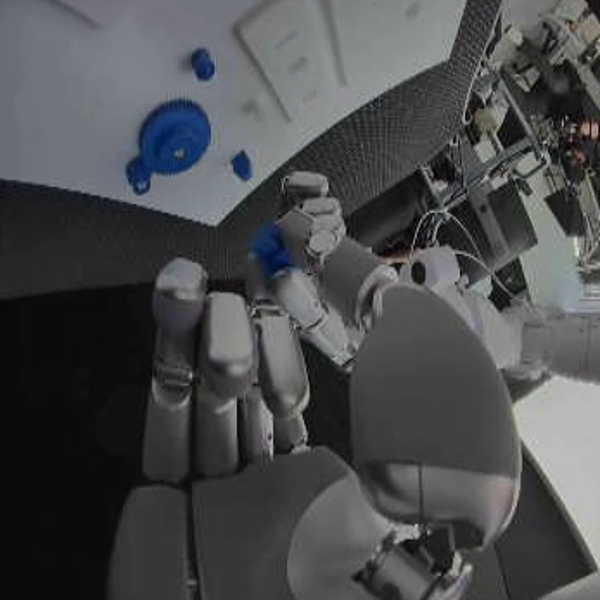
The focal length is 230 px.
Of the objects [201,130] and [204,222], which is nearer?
[201,130]

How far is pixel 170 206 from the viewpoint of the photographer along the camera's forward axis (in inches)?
9.36

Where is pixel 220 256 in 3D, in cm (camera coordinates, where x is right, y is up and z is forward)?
(-15.8, 7.0, 44.6)

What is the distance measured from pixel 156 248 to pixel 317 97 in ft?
0.85

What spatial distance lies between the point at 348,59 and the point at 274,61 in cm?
7.8

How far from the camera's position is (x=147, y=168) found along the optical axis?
16.1 centimetres

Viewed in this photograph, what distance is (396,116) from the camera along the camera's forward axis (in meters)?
0.30

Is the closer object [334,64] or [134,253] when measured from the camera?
[334,64]

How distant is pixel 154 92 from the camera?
12.4cm

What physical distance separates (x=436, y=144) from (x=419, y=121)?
0.17 metres

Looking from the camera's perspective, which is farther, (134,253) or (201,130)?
(134,253)

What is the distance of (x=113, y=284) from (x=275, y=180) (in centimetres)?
27.4

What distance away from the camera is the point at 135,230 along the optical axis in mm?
237

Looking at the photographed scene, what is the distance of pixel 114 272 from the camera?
0.27 meters

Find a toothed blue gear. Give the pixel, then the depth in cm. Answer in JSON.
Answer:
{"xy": [170, 135], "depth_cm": 14.9}

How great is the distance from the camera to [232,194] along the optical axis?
11.52 inches

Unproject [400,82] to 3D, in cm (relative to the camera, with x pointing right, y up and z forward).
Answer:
(12.4, 22.4, 23.2)

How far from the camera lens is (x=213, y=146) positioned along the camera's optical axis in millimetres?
204
